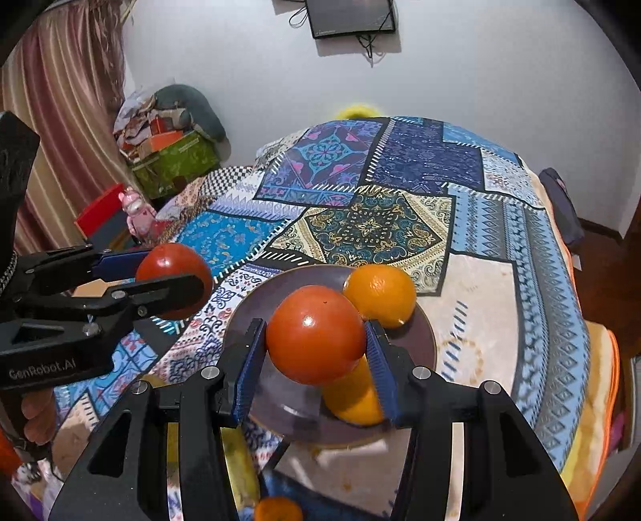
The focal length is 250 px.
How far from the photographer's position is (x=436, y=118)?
37.93 inches

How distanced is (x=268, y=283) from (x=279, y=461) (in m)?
0.179

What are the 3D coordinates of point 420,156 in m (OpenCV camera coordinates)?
(0.200, -0.205, 0.400)

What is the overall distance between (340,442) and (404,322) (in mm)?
113

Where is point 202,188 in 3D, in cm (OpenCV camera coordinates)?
(-43.5, -30.6, 87.9)

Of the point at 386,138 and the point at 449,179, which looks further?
the point at 386,138

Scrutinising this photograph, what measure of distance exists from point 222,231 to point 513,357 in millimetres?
477

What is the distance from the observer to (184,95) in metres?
1.084

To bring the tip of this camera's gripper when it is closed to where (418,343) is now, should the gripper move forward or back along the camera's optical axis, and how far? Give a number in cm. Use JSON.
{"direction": "forward", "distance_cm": 7.4}

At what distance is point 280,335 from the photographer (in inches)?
3.97

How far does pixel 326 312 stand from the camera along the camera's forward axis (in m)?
0.100

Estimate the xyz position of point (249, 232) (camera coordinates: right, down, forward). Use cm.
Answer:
(-10.9, -5.8, 41.3)

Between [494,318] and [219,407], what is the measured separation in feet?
0.792

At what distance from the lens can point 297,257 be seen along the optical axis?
30.9 cm

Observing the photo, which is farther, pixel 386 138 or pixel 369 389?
pixel 386 138

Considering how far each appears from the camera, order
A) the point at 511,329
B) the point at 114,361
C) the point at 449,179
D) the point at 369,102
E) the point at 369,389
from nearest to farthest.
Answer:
1. the point at 369,389
2. the point at 511,329
3. the point at 114,361
4. the point at 449,179
5. the point at 369,102

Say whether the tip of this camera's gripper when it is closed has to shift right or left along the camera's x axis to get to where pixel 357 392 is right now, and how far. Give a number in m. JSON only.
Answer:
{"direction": "right", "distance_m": 0.028}

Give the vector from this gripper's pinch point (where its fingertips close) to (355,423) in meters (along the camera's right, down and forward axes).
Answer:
(0.028, 0.072, 0.015)

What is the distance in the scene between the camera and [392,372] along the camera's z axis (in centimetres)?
7.6

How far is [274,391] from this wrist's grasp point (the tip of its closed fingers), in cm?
9.5

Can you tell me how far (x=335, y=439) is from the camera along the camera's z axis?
14.7cm

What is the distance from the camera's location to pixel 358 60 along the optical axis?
87.4 cm

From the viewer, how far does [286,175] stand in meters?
0.468

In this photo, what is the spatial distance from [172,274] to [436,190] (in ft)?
1.220

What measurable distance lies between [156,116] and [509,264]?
1.788 metres

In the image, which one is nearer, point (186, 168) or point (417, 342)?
point (417, 342)

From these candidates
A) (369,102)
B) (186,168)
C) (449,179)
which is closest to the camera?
(449,179)
